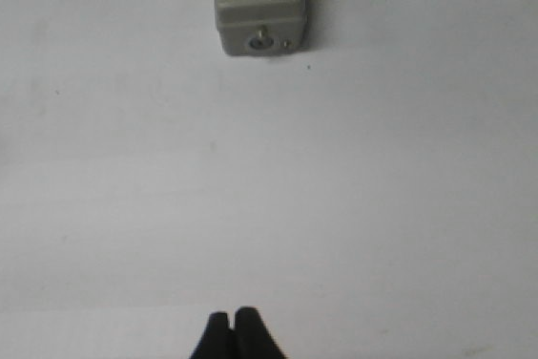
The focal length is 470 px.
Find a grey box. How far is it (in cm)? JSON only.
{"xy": [255, 28], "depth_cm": 31.3}
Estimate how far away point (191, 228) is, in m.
0.309
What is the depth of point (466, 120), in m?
0.313
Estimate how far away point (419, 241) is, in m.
0.292
